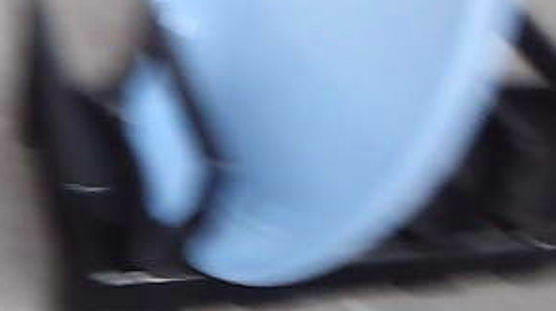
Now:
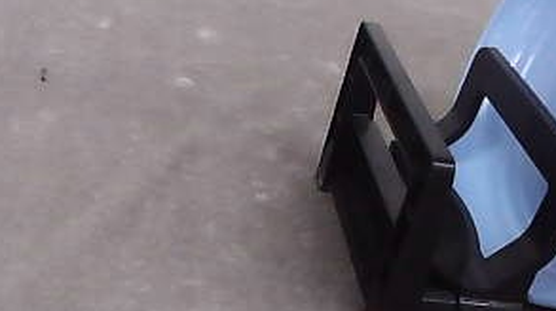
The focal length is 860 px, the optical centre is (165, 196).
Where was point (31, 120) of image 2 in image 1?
out of view
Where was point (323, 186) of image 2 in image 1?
[27, 142]
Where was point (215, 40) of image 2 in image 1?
out of view
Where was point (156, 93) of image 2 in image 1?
out of view
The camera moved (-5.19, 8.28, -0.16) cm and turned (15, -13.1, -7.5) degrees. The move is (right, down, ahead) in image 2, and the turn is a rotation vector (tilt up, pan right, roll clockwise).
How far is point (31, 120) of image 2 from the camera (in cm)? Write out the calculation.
Match in image 1: out of view, so can't triangulate
Depth: about 42.4 cm
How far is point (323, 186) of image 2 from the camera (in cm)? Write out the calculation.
Match in image 1: (27, 142)
Lens distortion: small
Corrected for the turn = (27, 142) rotated by (-15, 13.1, 7.5) degrees = (218, 364)
Shift in y = 364 - 186 = 178 px
Pixels from centre = 364 - 196 = 168 px
Depth = (focal length * move down - pixels from centre * move ahead) / shift = (860 * 8.28 - 168 * (-0.16)) / 178 = (7120.8 - (-26.88)) / 178 = 7147.68 / 178 = 40.2 cm
